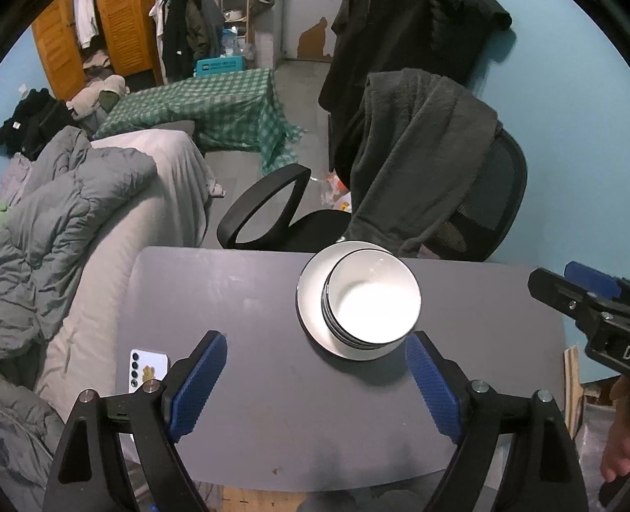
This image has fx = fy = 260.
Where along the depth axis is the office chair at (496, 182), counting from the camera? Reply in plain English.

Depth: 41.5 centimetres.

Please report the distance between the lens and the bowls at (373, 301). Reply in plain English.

Roughly 28.3 centimetres.

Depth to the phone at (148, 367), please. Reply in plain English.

29.3 centimetres or so.

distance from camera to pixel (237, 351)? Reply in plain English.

Depth: 33.2 centimetres.

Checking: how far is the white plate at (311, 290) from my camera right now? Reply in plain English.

Maybe 34.0 centimetres.

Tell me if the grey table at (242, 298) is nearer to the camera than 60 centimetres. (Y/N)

Y

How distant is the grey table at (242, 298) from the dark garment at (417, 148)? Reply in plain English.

Roughly 44.4 centimetres in a straight line.

